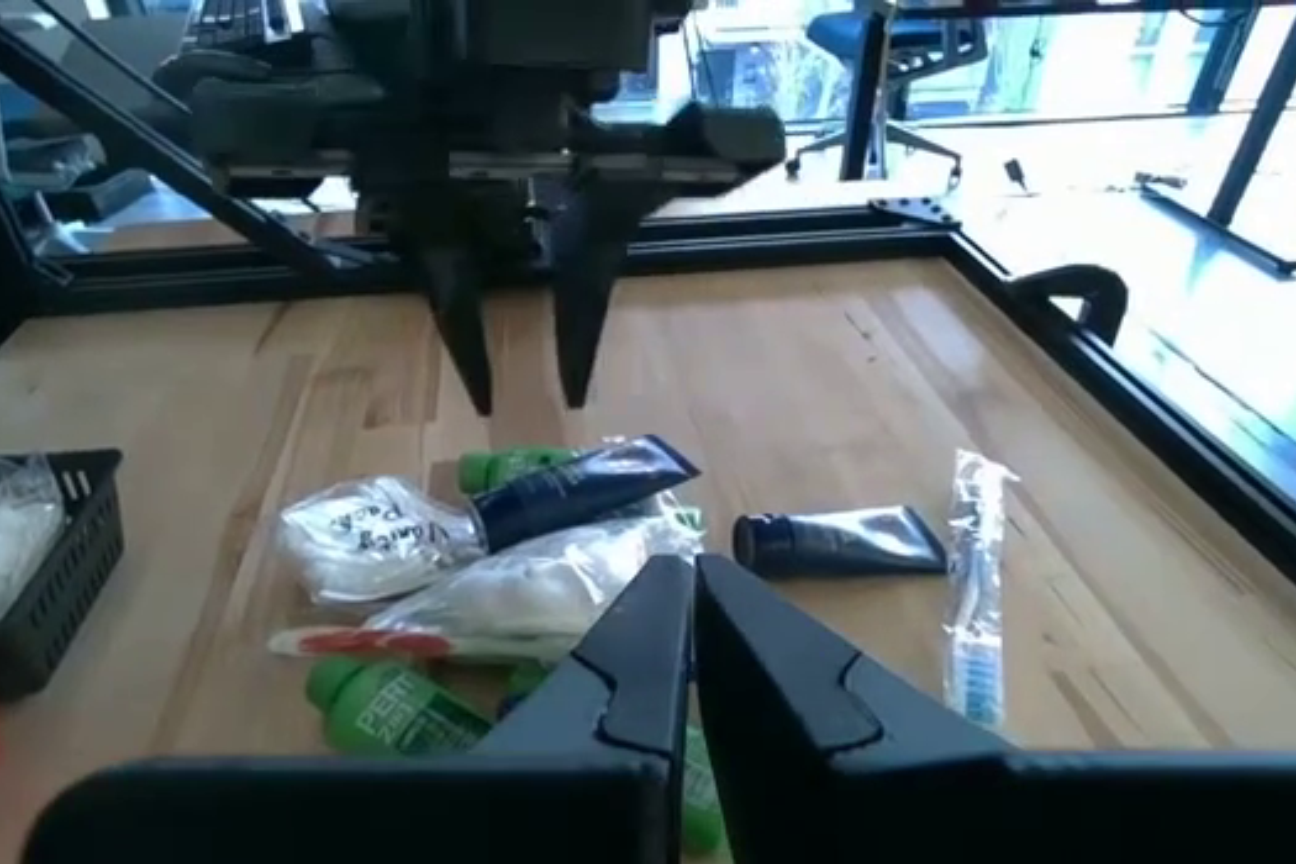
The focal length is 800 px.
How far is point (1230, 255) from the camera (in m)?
2.63
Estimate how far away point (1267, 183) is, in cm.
307.4
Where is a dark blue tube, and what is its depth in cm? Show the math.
Location: (561, 497)
Endpoints: (480, 523), (682, 456)
Apparent span = sqrt((682 - 480)^2 + (523 - 456)^2) = 213 px
Actual span ≈ 9.8 cm
Distance from the camera = focal length * actual span / apparent span = 800 * 9.8 / 213 = 36.8 cm
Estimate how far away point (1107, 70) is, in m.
3.34
